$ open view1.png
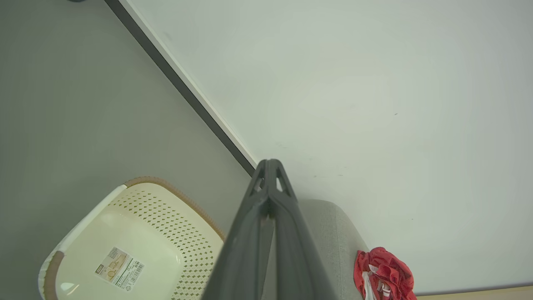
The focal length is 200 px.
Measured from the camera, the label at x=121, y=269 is 39.7 cm away.
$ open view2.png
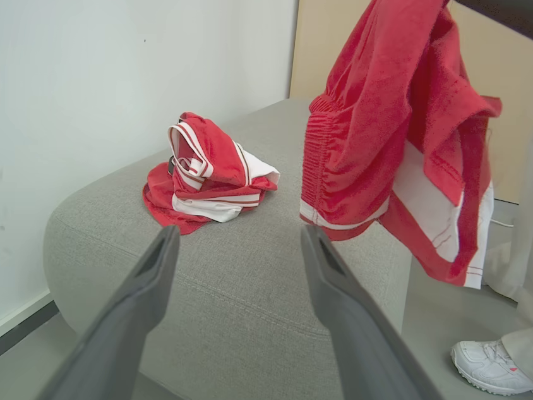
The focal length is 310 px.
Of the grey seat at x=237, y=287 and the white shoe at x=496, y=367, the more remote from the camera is the white shoe.
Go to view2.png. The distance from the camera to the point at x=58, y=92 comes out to 55.8 cm.
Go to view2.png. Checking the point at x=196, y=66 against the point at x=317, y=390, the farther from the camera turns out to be the point at x=196, y=66.
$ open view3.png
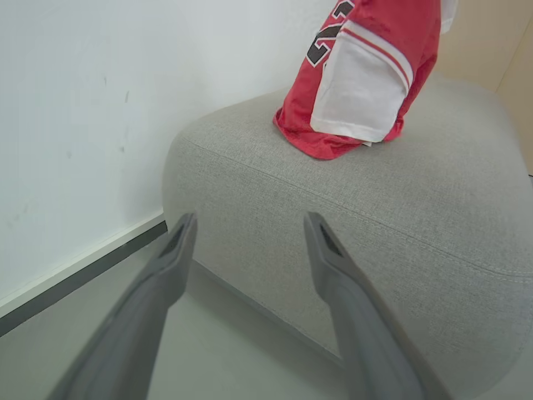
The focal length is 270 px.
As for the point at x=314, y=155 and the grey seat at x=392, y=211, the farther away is the point at x=314, y=155.
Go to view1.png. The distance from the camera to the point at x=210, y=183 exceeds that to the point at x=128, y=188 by 32.2 cm.
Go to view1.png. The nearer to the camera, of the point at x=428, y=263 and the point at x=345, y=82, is the point at x=345, y=82.
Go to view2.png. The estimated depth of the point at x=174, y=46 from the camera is 80.5 cm.
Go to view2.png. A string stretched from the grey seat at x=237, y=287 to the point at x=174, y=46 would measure 70.7 cm.
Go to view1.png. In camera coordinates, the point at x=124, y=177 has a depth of 46.1 cm.
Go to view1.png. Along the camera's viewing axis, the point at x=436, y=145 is 65.4 cm out.
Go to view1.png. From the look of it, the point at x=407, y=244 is 100.0 cm from the camera.
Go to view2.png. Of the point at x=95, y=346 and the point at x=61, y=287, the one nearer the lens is the point at x=95, y=346.
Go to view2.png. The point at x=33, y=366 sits 52.5 cm from the camera.
